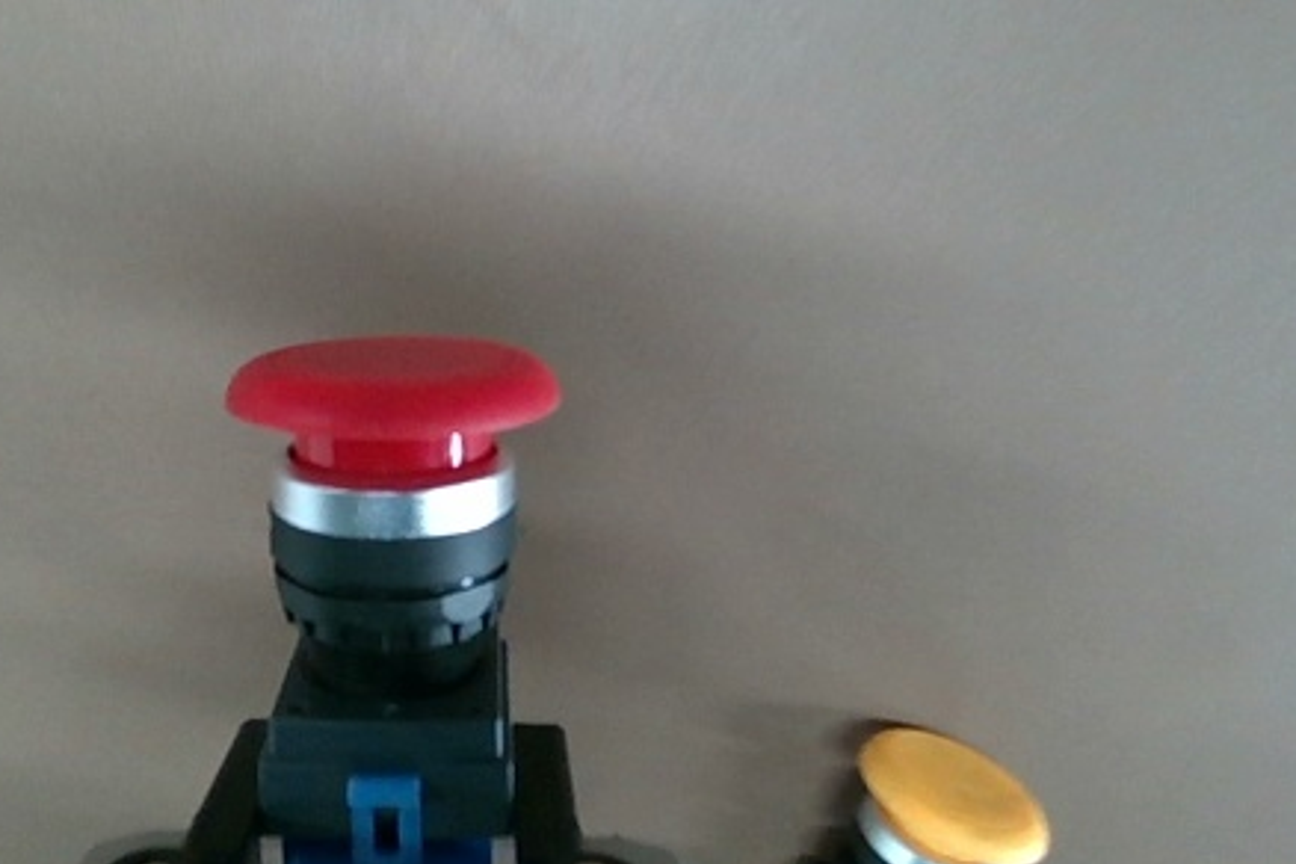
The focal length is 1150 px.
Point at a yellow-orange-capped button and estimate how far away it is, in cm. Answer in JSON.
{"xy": [945, 797], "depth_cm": 23.5}
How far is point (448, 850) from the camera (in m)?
0.133
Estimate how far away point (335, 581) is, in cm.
12.8
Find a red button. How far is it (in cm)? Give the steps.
Location: (406, 412)
Edge pixels: (232, 412), (548, 412)
Apparent span = 548 - 232 = 316 px
Actual span ≈ 3.6 cm
Distance = focal length × actual span / apparent span = 1150 × 3.6 / 316 = 13.1 cm
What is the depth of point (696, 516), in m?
0.245
